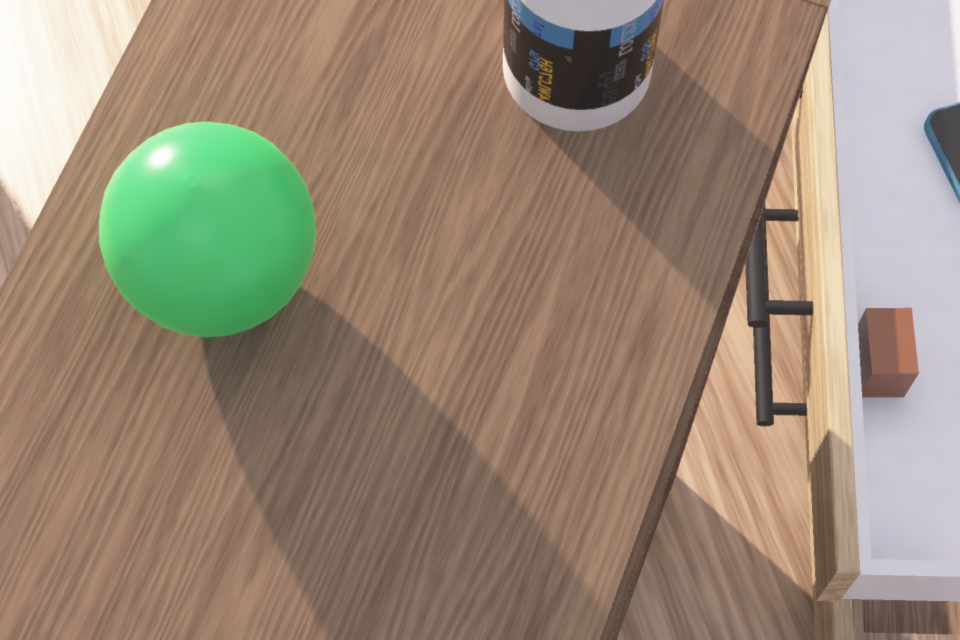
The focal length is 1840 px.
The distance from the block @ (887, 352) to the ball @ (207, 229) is 528 mm.
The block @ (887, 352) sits 977 mm from the camera.
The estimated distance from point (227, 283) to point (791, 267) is 745 mm.
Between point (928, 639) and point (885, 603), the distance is 59 mm.
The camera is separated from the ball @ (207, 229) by 543 mm.
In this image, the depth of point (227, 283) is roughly 549 mm.
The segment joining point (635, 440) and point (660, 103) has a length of 122 mm.
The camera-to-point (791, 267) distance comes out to 1236 mm.
